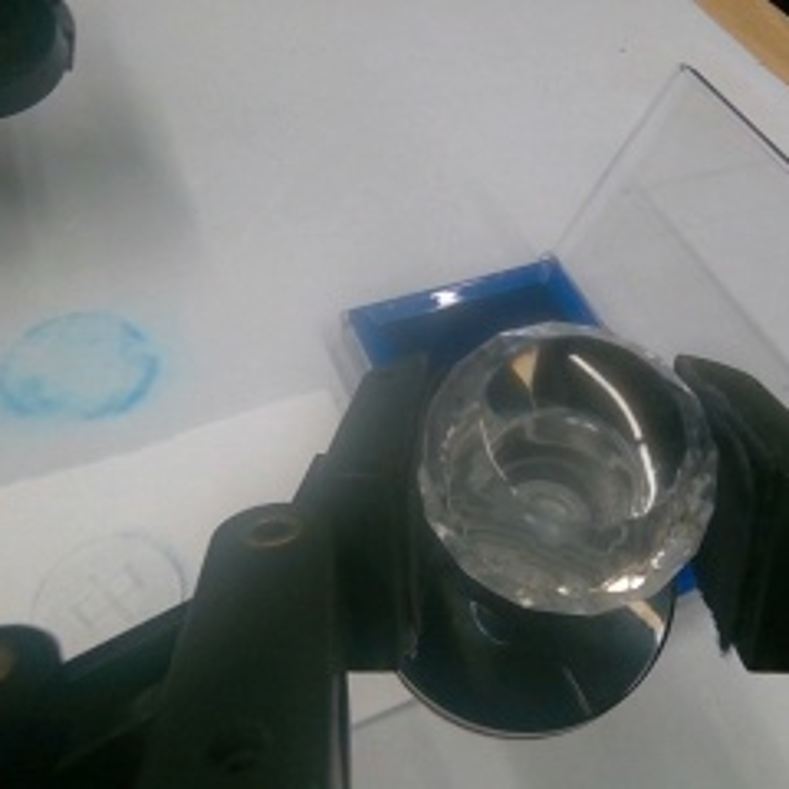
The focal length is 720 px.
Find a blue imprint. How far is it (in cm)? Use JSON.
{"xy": [77, 373], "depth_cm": 23.4}
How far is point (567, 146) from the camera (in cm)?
34.8
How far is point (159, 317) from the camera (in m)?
0.252
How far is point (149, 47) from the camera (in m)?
0.342
